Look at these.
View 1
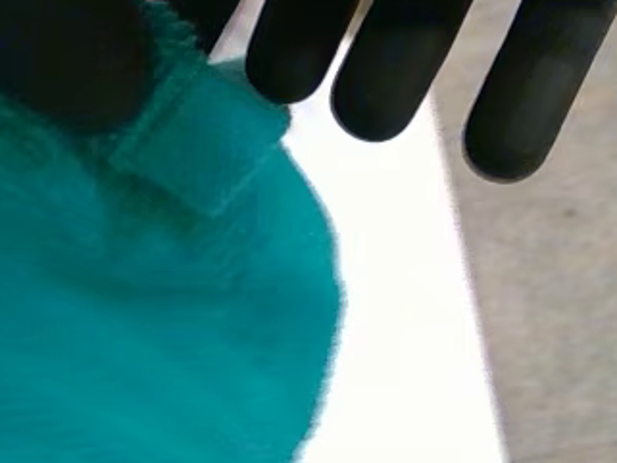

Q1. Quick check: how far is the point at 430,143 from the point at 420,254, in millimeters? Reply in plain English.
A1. The actual distance between the point at 430,143 and the point at 420,254 is close to 207 mm.

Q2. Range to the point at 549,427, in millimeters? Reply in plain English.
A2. The distance between the lens and the point at 549,427 is 631 mm.

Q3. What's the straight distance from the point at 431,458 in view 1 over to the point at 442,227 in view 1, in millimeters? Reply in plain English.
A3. Going straight from the point at 431,458 in view 1 to the point at 442,227 in view 1 covers 265 mm.

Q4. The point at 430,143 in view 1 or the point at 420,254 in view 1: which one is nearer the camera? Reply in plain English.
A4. In the depth comparison of the point at 430,143 in view 1 and the point at 420,254 in view 1, the closer one is the point at 420,254 in view 1.

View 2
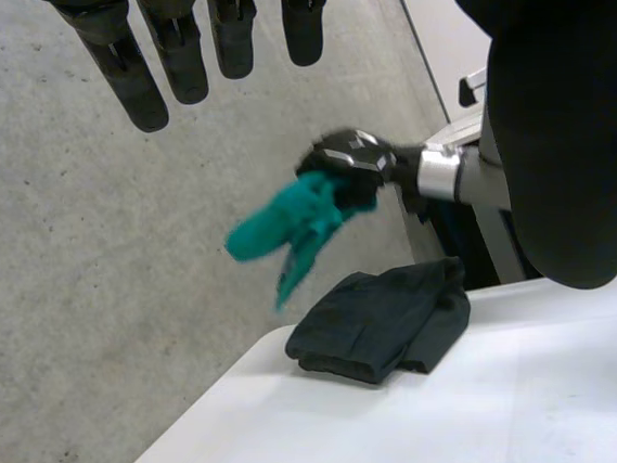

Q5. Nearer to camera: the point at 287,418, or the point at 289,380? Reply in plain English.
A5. Comparing how far the point at 287,418 and the point at 289,380 are from the camera, the nearer is the point at 287,418.

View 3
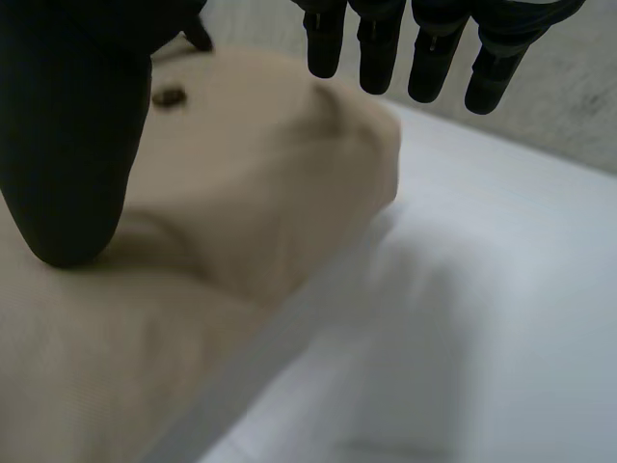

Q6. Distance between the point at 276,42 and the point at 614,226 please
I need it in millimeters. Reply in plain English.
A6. In the real scene, the point at 276,42 and the point at 614,226 are separated by 637 mm, point to point.

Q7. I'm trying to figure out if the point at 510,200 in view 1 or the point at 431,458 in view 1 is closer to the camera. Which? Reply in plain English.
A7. When the point at 510,200 in view 1 and the point at 431,458 in view 1 are compared by distance to the camera, the closer is the point at 431,458 in view 1.

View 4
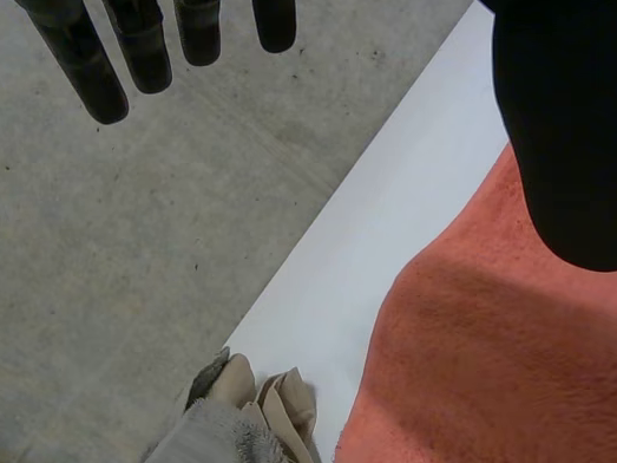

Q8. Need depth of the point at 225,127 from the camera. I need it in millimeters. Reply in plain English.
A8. From the viewpoint of this photo, the point at 225,127 is 657 mm away.

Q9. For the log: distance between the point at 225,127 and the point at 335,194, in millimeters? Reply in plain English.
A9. Measured point to point, the point at 225,127 and the point at 335,194 are 187 mm apart.

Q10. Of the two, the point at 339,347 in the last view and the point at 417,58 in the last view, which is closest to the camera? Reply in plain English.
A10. Comparing the point at 339,347 in the last view with the point at 417,58 in the last view, the nearer to the camera is the point at 339,347 in the last view.

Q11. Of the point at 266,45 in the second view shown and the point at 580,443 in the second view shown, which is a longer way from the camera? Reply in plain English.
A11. Comparing the point at 580,443 in the second view shown and the point at 266,45 in the second view shown, the more distant object is the point at 266,45 in the second view shown.

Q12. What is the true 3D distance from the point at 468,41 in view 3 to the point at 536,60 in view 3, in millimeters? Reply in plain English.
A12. The actual distance between the point at 468,41 in view 3 and the point at 536,60 in view 3 is close to 94 mm.

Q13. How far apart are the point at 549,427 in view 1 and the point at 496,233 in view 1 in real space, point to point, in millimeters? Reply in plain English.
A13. distance from the point at 549,427 in view 1 to the point at 496,233 in view 1 is roughly 177 mm

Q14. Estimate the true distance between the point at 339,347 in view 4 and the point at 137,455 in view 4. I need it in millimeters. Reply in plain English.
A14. The straight-line distance between the point at 339,347 in view 4 and the point at 137,455 in view 4 is 439 mm.

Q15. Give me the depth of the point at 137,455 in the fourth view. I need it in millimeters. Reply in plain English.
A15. Seen from the camera, the point at 137,455 in the fourth view lies at a depth of 655 mm.

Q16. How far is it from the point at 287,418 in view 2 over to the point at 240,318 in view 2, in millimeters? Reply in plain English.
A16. Taking depth into account, the point at 287,418 in view 2 and the point at 240,318 in view 2 are 350 mm apart.

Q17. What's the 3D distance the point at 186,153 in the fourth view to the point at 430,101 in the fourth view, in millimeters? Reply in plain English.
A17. The point at 186,153 in the fourth view and the point at 430,101 in the fourth view are 339 mm apart.

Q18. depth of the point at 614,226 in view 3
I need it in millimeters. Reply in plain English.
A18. The point at 614,226 in view 3 has a depth from the camera of 330 mm.

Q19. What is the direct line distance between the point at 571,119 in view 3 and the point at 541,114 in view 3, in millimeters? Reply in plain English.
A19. A straight line from the point at 571,119 in view 3 to the point at 541,114 in view 3 would be 33 mm long.

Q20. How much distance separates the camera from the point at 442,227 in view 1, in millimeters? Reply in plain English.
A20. The distance from the camera to the point at 442,227 in view 1 is 670 mm.

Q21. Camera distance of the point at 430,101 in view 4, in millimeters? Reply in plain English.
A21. Looking through the camera, the point at 430,101 in view 4 is about 599 mm away.

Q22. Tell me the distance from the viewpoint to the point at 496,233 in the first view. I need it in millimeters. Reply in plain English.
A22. The distance between the lens and the point at 496,233 in the first view is 715 mm.

